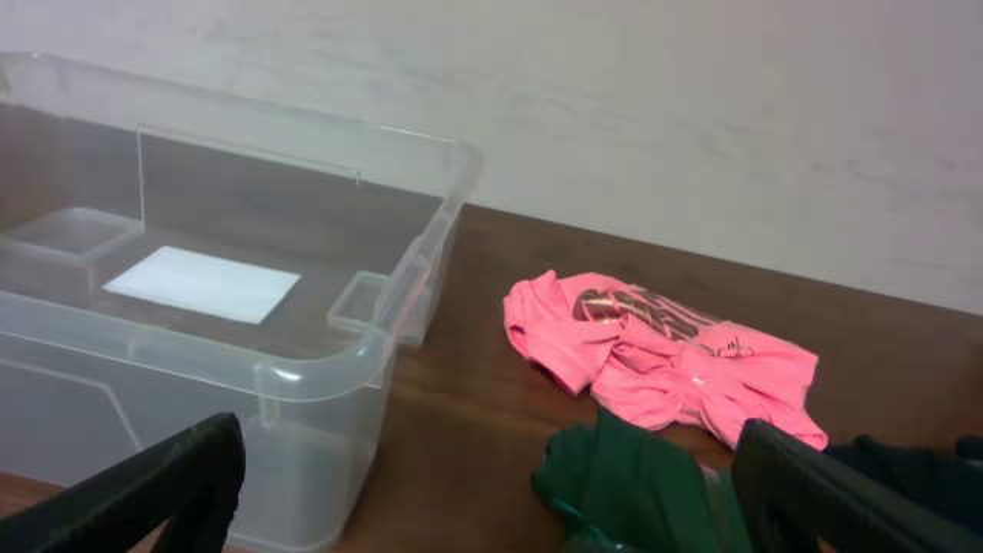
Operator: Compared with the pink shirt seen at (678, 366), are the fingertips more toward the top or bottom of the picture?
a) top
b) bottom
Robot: b
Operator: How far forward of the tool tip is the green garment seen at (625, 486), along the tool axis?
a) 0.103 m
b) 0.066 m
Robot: a
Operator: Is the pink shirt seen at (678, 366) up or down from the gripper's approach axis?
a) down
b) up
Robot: a
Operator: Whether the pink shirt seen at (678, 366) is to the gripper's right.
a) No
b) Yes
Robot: b
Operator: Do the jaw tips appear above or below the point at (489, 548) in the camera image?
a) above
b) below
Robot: a
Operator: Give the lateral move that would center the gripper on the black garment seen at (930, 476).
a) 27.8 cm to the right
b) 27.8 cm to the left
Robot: a
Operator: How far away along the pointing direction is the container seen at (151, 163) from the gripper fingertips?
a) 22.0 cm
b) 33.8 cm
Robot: b
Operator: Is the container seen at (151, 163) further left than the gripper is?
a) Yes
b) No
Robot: a
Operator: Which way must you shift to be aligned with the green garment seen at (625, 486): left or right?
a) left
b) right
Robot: b
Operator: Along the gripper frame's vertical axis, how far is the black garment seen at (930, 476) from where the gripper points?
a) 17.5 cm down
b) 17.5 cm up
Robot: a
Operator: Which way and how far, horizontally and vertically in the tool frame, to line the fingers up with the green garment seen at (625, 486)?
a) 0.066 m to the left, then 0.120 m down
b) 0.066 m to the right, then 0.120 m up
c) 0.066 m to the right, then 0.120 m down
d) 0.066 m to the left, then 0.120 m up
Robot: c
